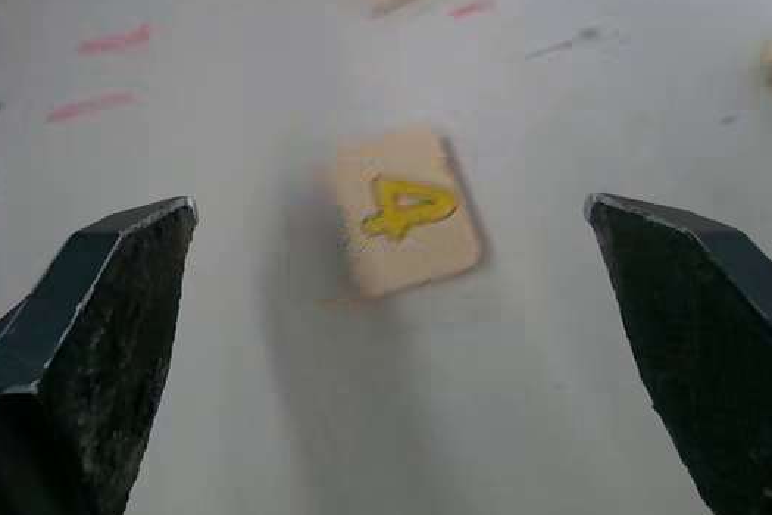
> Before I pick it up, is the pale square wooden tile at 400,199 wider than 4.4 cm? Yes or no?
no
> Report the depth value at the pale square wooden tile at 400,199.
12.7 cm
